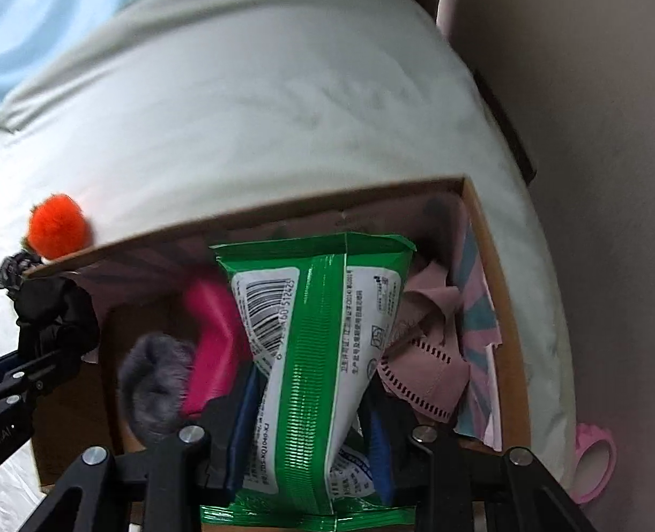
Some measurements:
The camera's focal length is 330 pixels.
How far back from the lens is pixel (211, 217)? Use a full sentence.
The camera is separated from pixel (211, 217) by 15.8 cm.
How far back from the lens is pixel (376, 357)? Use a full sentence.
The camera is separated from pixel (376, 357) by 8.9 cm.
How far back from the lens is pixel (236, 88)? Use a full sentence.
The camera is separated from pixel (236, 88) by 30.6 cm.
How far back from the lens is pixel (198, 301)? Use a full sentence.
The camera is separated from pixel (198, 301) by 16.3 cm.
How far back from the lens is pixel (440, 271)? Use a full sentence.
The camera is separated from pixel (440, 271) by 18.5 cm.
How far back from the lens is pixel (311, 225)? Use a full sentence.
The camera is separated from pixel (311, 225) by 16.6 cm.
